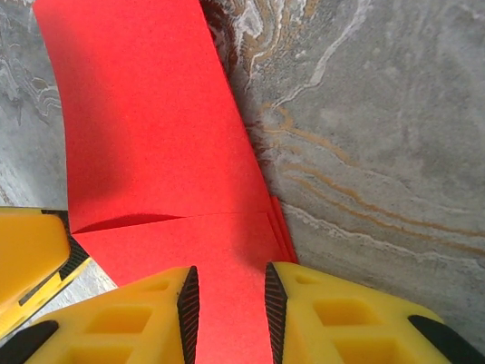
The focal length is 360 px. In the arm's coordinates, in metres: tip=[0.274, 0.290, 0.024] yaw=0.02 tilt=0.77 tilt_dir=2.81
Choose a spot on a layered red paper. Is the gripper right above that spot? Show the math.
Layered red paper: at (168, 191)
Spot straight below the gripper: (249, 270)
Gap right in the picture ~ -0.031 m
Gap up in the picture ~ 0.018 m
Picture right, in the arm's axes = (cos(yaw), sin(yaw)) = (cos(0.02), sin(0.02)) = (1.000, 0.020)
Picture up, in the arm's axes = (-sin(yaw), cos(yaw)) = (-0.020, 1.000)
Move = gap right * picture right + gap up * picture up = -0.031 * (1.000, 0.020) + 0.018 * (-0.020, 1.000) = (-0.031, 0.017) m
Target = tip + move = (0.274, 0.290) + (-0.031, 0.017) = (0.243, 0.307) m
Distance to move = sqrt((-0.031)**2 + 0.017**2) = 0.035 m
Lined up (within 0.02 m)? 0.035 >= 0.02, so no
